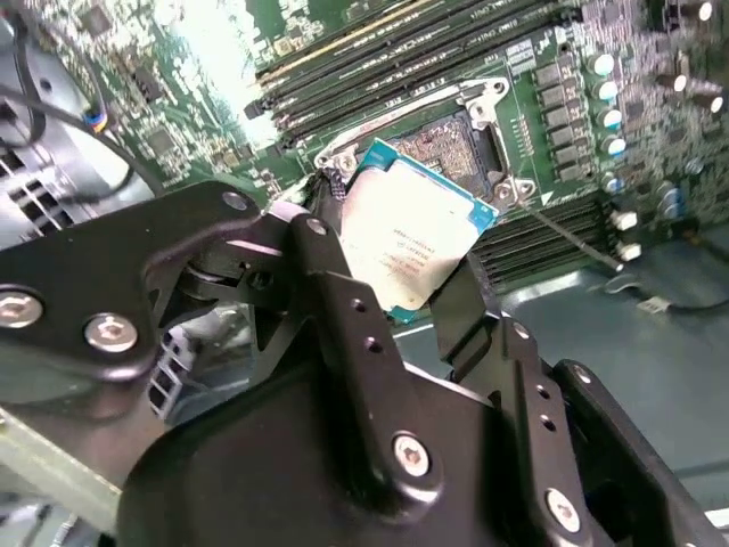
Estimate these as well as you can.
Please verify whether the lens is less than 50 millimetres from pixel (142, 311). Answer yes or no.

No.

Ranking pixel (662, 435) and pixel (287, 245) by distance from the camera, which comes out farther? Tell me briefly.

Probably pixel (662, 435).

Could you figure out which of pixel (428, 512) and pixel (560, 120) is farther away? Tell me briefly.

My answer is pixel (560, 120).

Estimate depth: pixel (162, 66). Measure in millimetres. Tell me briefly.

217 millimetres, roughly.

